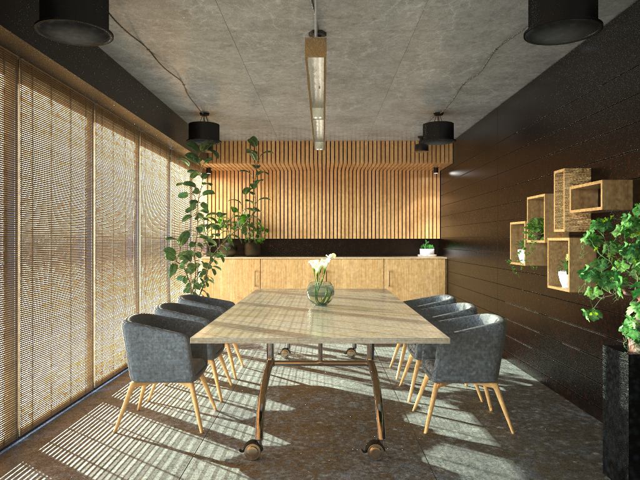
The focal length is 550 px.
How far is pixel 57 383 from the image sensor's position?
16.6 ft

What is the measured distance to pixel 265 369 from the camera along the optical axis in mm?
4434

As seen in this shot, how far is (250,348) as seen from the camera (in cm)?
824

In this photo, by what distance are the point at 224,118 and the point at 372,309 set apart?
14.7 feet

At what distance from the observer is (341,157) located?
10493mm

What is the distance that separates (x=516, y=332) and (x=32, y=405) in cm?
546

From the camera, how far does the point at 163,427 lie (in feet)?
15.7

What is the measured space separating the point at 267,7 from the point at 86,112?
2395mm

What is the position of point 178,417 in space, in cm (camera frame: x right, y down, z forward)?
(-128, 161, 503)

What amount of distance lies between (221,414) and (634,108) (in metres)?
4.37

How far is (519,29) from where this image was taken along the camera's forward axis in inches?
195

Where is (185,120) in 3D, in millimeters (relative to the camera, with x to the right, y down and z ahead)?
(-2127, -1881, 8754)

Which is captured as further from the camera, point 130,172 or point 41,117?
point 130,172

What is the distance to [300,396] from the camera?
5.71 meters

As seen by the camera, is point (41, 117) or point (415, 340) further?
point (41, 117)

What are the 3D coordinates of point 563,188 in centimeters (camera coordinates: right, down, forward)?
(233, -49, 530)

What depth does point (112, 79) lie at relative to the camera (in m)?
5.74

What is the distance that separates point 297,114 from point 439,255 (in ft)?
16.2

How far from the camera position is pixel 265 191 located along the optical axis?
11.8 m

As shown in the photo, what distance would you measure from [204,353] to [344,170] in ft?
22.9

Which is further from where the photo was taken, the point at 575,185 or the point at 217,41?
the point at 217,41

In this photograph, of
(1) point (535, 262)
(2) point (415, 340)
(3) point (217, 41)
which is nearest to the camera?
(2) point (415, 340)

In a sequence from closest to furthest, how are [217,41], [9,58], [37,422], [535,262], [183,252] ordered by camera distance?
[9,58] → [37,422] → [217,41] → [535,262] → [183,252]
